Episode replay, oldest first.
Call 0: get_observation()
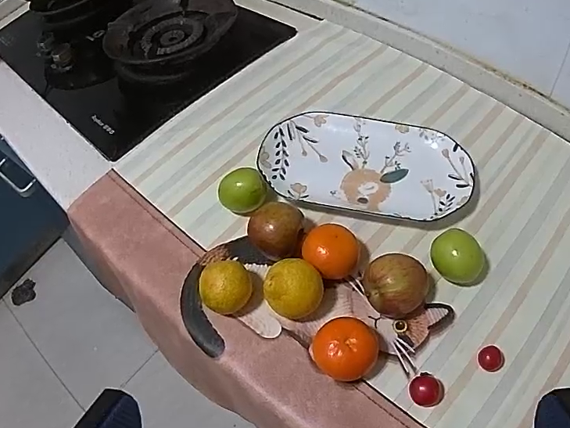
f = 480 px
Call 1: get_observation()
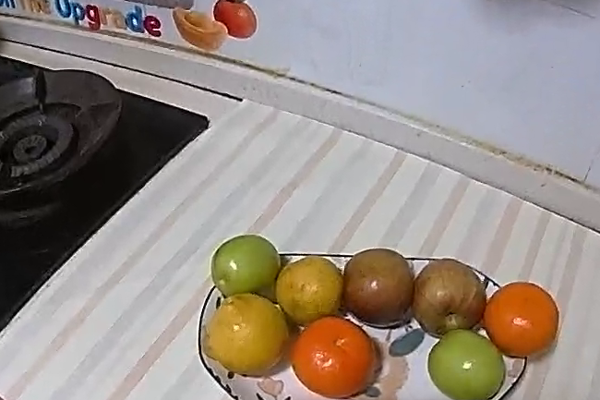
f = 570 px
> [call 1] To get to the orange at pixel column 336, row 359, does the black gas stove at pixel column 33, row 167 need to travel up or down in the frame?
down
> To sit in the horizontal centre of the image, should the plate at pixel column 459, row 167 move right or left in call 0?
left
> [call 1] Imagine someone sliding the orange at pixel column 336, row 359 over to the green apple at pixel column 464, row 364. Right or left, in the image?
right
